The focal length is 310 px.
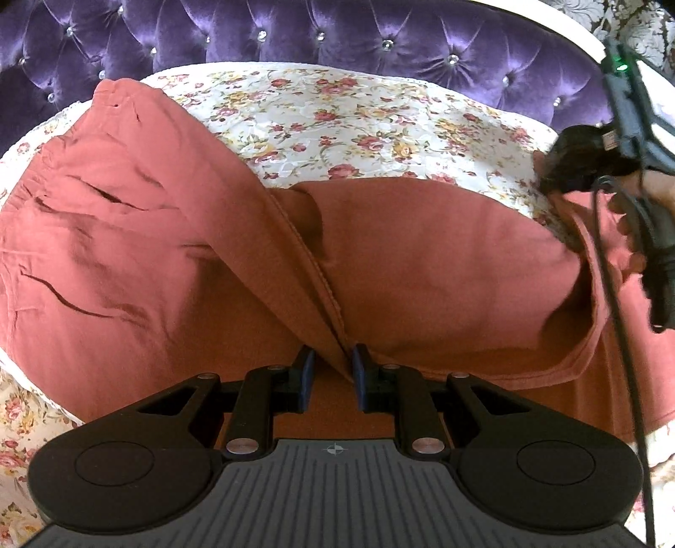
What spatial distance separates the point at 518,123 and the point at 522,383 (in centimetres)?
40.1

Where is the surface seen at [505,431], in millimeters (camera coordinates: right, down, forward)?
(40, 35, 59)

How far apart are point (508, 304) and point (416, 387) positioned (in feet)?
0.326

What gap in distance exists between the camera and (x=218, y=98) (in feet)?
1.056

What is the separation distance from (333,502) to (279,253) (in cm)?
12.2

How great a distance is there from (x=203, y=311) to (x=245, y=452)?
118mm

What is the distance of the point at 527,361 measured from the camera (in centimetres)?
14.9

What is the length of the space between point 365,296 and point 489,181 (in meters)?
0.202

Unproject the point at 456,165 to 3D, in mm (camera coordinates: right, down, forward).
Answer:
(117, -111, 272)

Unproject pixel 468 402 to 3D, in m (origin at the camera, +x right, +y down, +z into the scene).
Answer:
(0.036, 0.033, 0.076)

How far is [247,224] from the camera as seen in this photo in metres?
0.152

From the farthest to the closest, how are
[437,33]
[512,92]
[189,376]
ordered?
[512,92] > [437,33] > [189,376]

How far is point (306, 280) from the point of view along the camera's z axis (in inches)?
5.99

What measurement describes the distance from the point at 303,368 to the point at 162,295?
10.6cm

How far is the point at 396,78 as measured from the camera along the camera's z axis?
1.245 ft

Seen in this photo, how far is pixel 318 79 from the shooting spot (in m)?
0.354

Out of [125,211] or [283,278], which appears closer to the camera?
[283,278]

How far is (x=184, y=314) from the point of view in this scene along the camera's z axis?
0.158 meters

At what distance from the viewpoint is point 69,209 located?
186 millimetres

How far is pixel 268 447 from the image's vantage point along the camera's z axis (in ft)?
0.199

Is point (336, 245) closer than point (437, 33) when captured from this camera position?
Yes

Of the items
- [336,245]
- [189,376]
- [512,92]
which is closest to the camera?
[189,376]
